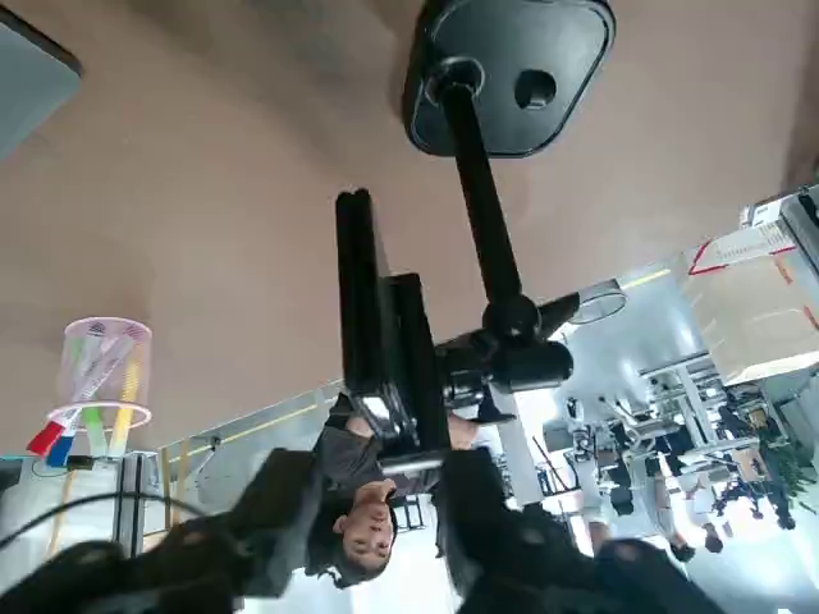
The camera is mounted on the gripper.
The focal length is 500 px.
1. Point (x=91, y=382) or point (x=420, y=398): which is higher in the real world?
point (x=420, y=398)
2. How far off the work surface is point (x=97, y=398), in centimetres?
8.8
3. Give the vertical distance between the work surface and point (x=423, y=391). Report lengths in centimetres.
21.8
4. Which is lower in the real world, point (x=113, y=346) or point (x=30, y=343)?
point (x=30, y=343)
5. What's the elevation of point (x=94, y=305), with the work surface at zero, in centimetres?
0.0
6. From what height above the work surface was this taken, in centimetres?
27.7
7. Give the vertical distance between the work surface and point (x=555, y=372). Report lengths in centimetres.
21.6
